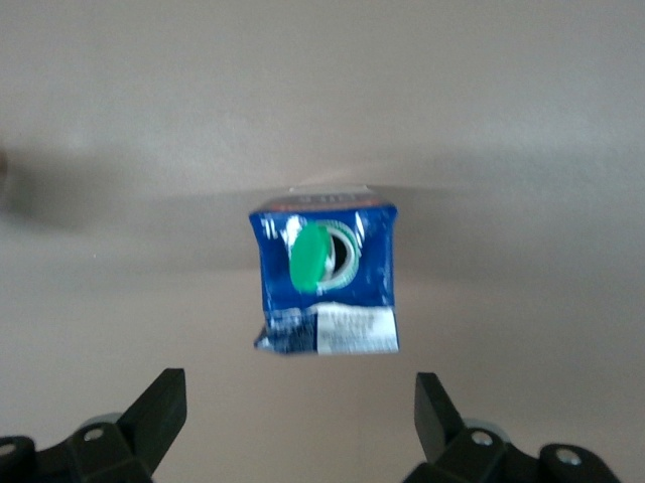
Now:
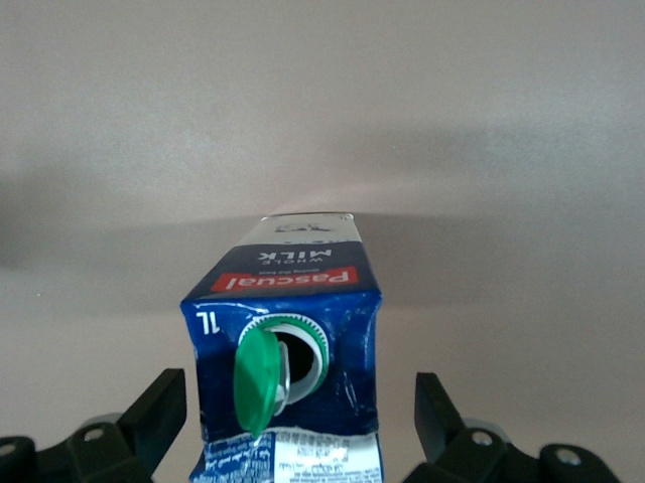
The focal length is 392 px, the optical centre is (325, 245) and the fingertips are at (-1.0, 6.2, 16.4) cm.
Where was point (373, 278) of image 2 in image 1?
[389, 204]
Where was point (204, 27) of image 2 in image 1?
[244, 26]
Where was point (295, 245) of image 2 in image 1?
[326, 194]
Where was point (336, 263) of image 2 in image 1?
[359, 199]
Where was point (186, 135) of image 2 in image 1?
[226, 117]
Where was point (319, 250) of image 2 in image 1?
[345, 196]
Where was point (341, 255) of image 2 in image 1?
[362, 197]
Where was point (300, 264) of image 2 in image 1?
[332, 200]
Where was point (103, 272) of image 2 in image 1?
[150, 235]
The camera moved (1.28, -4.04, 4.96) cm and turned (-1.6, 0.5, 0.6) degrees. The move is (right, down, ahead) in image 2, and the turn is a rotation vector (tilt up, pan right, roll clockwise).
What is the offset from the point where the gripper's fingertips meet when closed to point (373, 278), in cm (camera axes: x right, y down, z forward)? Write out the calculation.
In image 1: (389, 204)
Lens distortion: small
With the camera's turn undone = (389, 204) rotated by (1.6, -0.5, -0.6) degrees = (385, 192)
Parallax in y = 192 - 278 = -86 px
Pixels from centre = 192 - 245 = -53 px
Depth = (focal length · move down - pixels from centre · move ahead) / parallax = (392 · (-4.04) - (-53) · 4.96) / (-86) = (-1583.68 - (-262.88)) / (-86) = -1320.8 / (-86) = 15.4 cm
Right of the camera = (x - centre x) · depth / focal length = (373 - 325) · 15.4 / 392 = 1.9 cm
Down from the camera = (y - centre y) · depth / focal length = (278 - 245) · 15.4 / 392 = 1.3 cm
Offset = (right, down, depth) - fingertips = (1.9, 1.3, 15.4) - (-1.0, 6.2, 16.4) = (2.9, -4.9, -1.0) cm
Between the fingers? no
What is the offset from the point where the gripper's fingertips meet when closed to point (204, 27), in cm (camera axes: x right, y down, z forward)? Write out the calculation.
In image 1: (244, 26)
Lens distortion: small
With the camera's turn undone = (244, 26) rotated by (1.6, -0.5, -0.6) degrees = (237, 12)
Parallax in x = 237 - 204 = 33 px
Pixels from centre = 237 - 325 = -88 px
Depth = (focal length · move right - pixels from centre · move ahead) / parallax = (392 · 1.28 - (-88) · 4.96) / 33 = (501.76 - (-436.48)) / 33 = 938.24 / 33 = 28.4 cm
Right of the camera ≈ -8.9 cm
Down from the camera ≈ -16.0 cm
Offset = (right, down, depth) - fingertips = (-8.9, -16.0, 28.4) - (-1.0, 6.2, 16.4) = (-7.9, -22.2, 12.0) cm
Between the fingers? no
